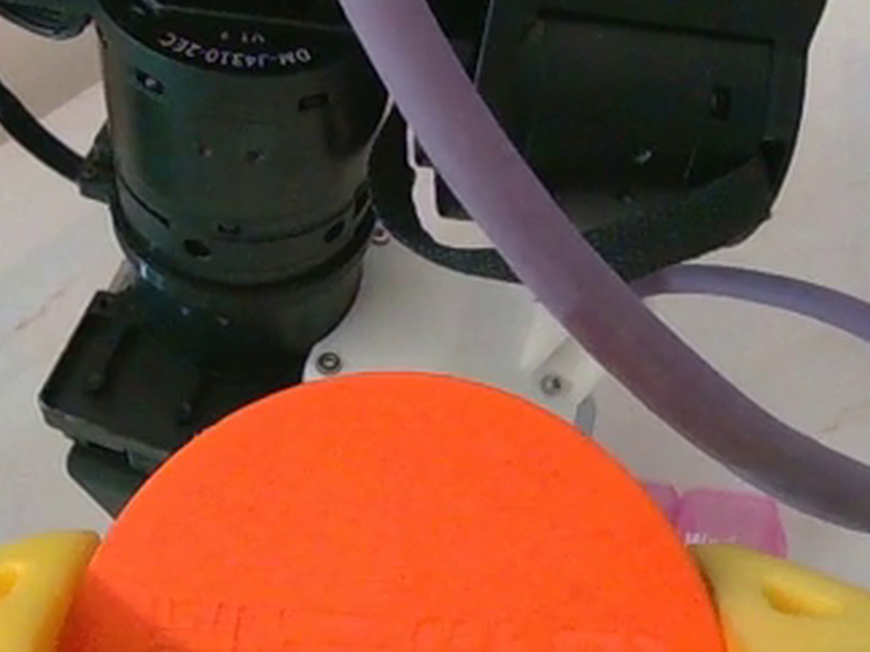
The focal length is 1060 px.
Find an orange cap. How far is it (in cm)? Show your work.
Pixel: (391, 626)
Endpoints: (68, 621), (715, 621)
Size in pixels = 715 − 68 = 647 px
True size ≈ 4.6 cm
Depth = focal length × true size ÷ size in pixels = 1060 × 4.6 ÷ 647 = 7.5 cm
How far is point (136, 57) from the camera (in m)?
0.175
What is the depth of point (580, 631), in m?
0.074
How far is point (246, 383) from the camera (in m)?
0.251
